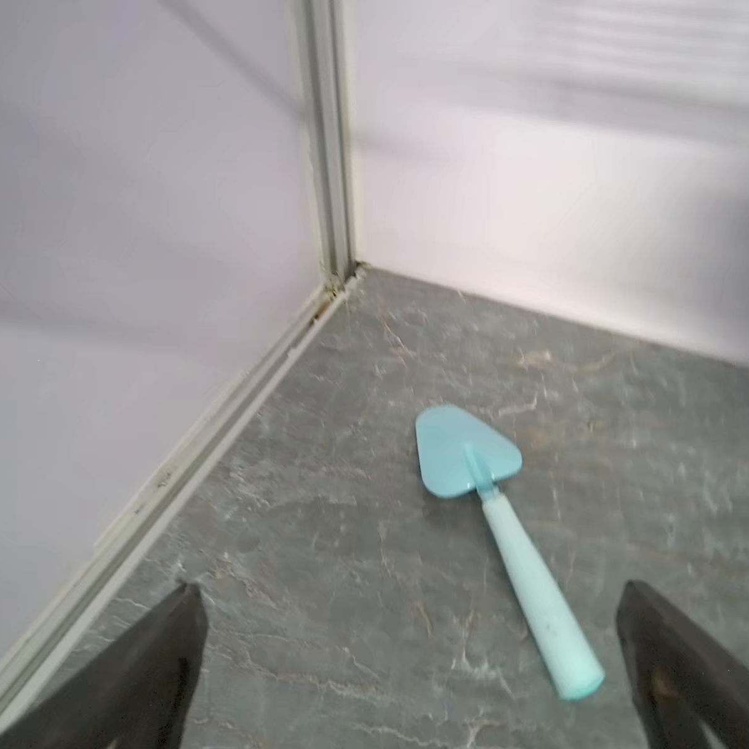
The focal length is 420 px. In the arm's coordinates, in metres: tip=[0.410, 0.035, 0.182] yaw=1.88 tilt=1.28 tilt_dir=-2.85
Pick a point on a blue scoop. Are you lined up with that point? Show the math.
Blue scoop: pixel (497, 513)
Where the gripper would land if lowered vertically: (386, 741)
Error right in the image ≈ 0.070 m
Error up in the image ≈ 0.103 m
Image right, in the arm's axes = (cos(yaw), sin(yaw)) = (cos(1.88), sin(1.88)) = (-0.304, 0.953)
Image up, in the arm's axes = (-sin(yaw), cos(yaw)) = (-0.953, -0.304)
Move = error right × image right + error up × image up = 0.070 × (-0.304, 0.953) + 0.103 × (-0.953, -0.304) = (-0.119, 0.035) m
Goal = tip + move = (0.410, 0.035) + (-0.119, 0.035) = (0.291, 0.070) m
Length of the move = √((-0.119)² + 0.035²) = 0.124 m
Lined up (within 0.02 m)? 0.124 ≥ 0.02, so no
